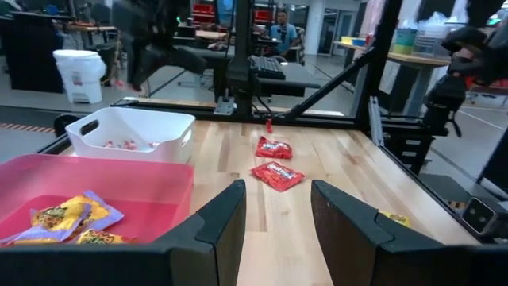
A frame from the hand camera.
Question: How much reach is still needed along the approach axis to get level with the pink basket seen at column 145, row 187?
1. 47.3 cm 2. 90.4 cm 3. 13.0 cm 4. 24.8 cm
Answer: 4

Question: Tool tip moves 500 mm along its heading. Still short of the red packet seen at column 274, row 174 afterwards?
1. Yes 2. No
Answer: 2

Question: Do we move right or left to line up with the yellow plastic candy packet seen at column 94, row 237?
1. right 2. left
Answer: 2

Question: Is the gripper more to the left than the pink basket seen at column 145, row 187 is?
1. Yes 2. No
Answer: 2

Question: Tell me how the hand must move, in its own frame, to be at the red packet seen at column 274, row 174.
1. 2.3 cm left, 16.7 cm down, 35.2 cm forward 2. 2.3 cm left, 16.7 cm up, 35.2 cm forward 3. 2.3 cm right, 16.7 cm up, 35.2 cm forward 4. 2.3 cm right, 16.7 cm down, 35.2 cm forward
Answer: 4

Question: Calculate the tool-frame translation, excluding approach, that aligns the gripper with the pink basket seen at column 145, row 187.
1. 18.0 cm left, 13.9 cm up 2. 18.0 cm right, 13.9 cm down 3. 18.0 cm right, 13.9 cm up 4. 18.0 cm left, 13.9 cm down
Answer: 4

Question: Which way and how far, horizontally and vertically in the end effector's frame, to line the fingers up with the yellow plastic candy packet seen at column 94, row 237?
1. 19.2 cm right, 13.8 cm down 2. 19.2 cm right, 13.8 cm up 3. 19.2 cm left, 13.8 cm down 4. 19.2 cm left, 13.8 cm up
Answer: 3

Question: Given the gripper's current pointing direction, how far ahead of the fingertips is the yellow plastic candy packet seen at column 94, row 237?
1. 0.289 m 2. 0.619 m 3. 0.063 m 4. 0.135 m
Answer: 4

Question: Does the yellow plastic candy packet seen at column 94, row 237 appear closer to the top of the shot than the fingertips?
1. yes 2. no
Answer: 2

